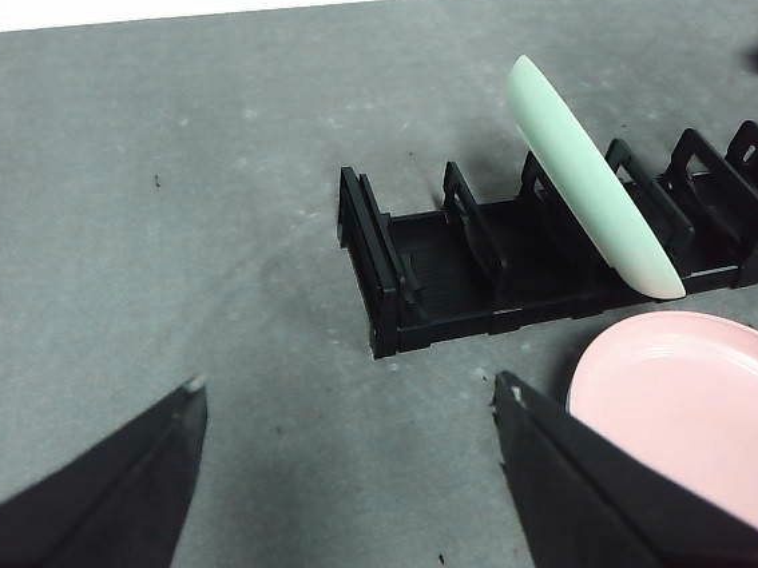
(1) How much further along its pointing direction must the tool tip go to reach the level of the rack at (451,261)? In centimetres, please. Number only.
Solution: 34.4
(2) With respect to the gripper, is the rack at (451,261) located on the left or on the right?
Solution: right
